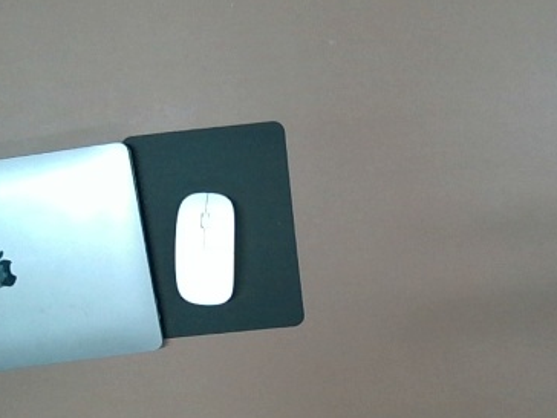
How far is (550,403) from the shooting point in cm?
59.1

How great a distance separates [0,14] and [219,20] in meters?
0.211

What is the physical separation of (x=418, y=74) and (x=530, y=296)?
25.2 centimetres

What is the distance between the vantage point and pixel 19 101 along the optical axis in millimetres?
613

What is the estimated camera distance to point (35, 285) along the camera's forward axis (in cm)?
61.2

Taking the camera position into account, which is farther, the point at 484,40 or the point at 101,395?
the point at 101,395

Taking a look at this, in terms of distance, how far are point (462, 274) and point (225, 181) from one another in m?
0.258

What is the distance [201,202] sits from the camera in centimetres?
59.5

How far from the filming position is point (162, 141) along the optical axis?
603 mm

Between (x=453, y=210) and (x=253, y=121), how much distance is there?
218mm

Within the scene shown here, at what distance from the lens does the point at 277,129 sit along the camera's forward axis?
1.955ft

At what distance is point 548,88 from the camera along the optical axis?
0.575 metres

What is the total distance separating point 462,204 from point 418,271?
0.081 m

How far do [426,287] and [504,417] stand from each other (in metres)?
0.166

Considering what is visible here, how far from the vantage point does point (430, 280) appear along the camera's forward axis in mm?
594

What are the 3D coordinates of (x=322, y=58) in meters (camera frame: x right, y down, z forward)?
(0.043, -0.145, 0.589)

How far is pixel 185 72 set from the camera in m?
0.600

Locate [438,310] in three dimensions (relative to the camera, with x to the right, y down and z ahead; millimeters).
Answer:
(165, 104, 595)

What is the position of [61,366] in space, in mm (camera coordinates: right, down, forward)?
(-226, 166, 626)
